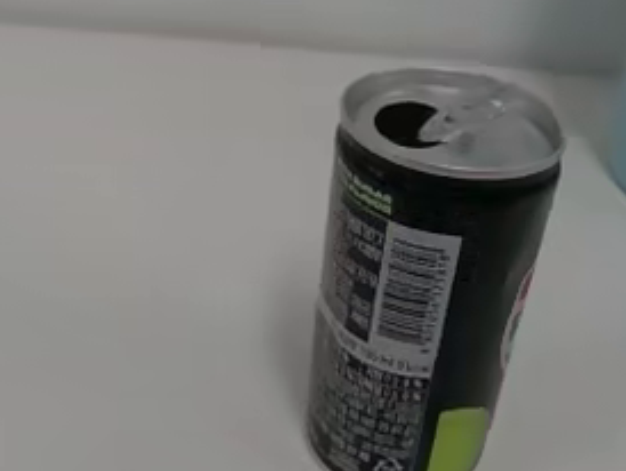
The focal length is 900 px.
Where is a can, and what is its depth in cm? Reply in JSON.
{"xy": [437, 220], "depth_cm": 19.0}
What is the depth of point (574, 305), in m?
0.329
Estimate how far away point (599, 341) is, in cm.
31.1
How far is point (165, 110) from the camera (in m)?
0.420
